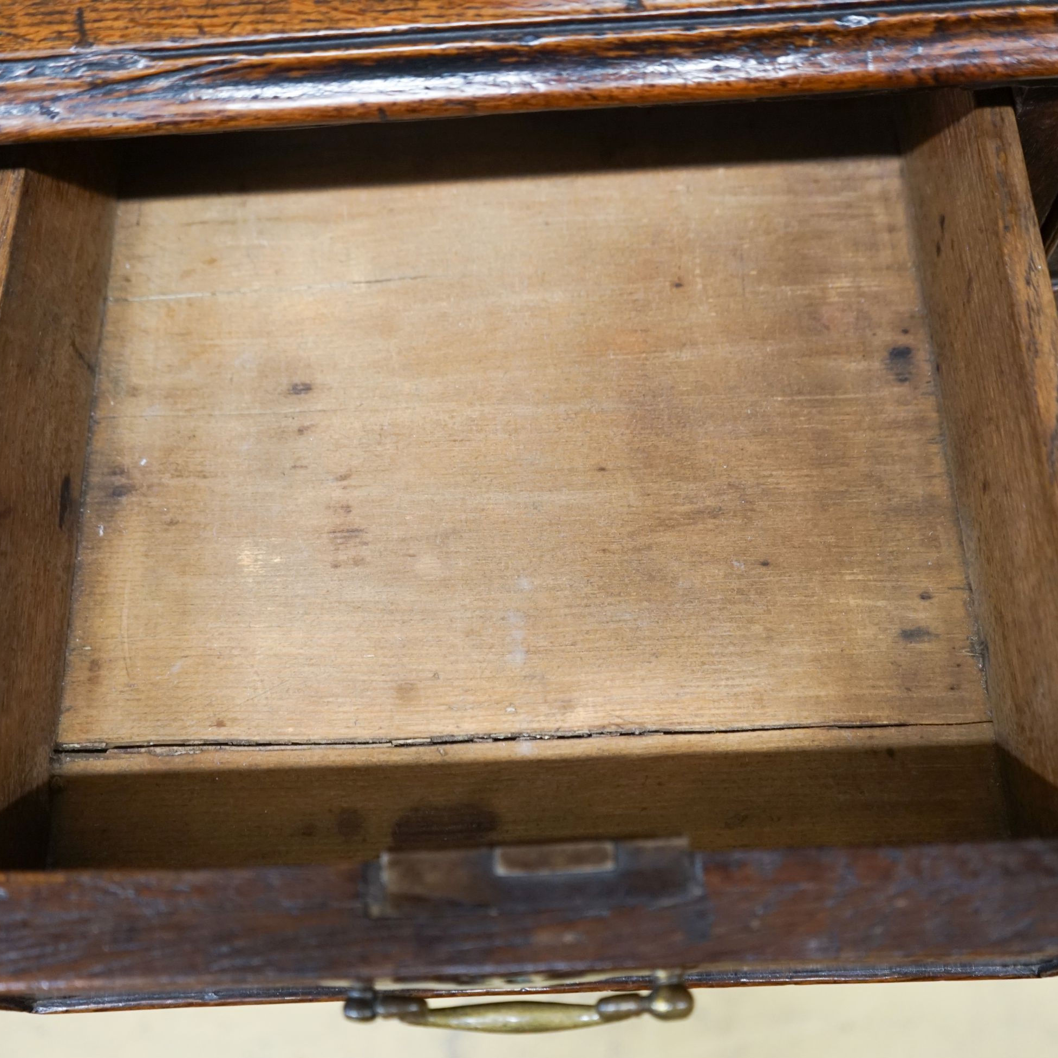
Input: What's the span of the brass drop handle near (x=522, y=1010) along its longest direction?
A: 162 mm
B: 105 mm
C: 68 mm
D: 44 mm
Output: B
Input: Need depth of the brass drop handle near (x=522, y=1010) from the camera.
A: 831 mm
B: 194 mm
C: 94 mm
D: 401 mm
Output: D
